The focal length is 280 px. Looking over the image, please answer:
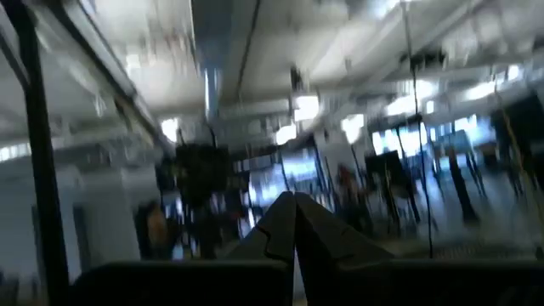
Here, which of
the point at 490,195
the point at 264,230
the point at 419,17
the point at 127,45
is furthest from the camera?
the point at 490,195

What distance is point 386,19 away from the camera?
2.69 m

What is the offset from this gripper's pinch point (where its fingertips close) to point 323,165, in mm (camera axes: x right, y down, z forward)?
(766, 136, 3906)

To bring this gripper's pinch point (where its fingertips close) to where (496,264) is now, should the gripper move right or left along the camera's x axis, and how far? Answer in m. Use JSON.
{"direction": "right", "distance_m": 0.019}

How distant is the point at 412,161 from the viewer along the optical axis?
384.2 centimetres

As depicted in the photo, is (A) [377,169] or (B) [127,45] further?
(A) [377,169]

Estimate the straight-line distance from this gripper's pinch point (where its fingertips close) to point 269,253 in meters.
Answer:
0.05

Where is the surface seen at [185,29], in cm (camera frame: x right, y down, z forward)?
(-73.3, -109.3, 239.8)

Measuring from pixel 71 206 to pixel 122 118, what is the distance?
1388 millimetres

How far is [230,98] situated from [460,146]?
10.327 ft

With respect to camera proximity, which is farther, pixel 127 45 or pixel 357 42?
pixel 357 42

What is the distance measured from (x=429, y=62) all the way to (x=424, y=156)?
1280 mm

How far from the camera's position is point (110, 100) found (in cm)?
288.7

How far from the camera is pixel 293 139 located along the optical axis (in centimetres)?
414.0

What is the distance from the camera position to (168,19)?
7.476 ft

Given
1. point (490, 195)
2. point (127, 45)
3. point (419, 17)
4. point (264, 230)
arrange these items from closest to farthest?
point (264, 230) → point (127, 45) → point (419, 17) → point (490, 195)

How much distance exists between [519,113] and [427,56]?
1475 mm

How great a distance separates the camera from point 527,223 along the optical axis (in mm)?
3245

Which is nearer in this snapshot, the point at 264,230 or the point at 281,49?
the point at 264,230

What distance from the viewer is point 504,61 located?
3336 millimetres

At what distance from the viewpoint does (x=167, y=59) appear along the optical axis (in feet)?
8.84

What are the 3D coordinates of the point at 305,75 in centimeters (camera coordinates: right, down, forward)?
(43.7, -97.2, 338.1)

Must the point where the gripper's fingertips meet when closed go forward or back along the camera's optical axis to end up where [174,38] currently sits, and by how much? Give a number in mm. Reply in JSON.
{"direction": "forward", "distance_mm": 2362}

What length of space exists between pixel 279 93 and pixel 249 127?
718 mm

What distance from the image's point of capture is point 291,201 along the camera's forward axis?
0.309 ft

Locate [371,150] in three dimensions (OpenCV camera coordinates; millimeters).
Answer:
(1466, -66, 3966)

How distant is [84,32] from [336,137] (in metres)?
3.25
